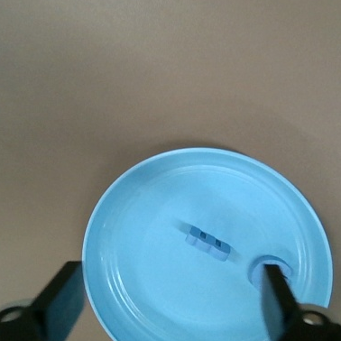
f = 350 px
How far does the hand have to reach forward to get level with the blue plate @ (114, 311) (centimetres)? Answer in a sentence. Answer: The forward distance from the fingertips along the gripper's pointing direction to the blue plate @ (114, 311) is 12.6 centimetres.
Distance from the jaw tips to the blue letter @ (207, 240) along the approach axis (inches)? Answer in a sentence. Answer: Along the tool axis, the blue letter @ (207, 240) sits beyond the tool tip by 4.7 inches.
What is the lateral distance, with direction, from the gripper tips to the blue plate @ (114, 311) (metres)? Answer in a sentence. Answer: To be in line with the blue plate @ (114, 311), the fingertips should slide 0.059 metres to the left.
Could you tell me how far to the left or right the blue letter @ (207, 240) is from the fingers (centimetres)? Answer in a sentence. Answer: Relative to the jaws, the side-to-side position of the blue letter @ (207, 240) is 2.0 centimetres to the right.
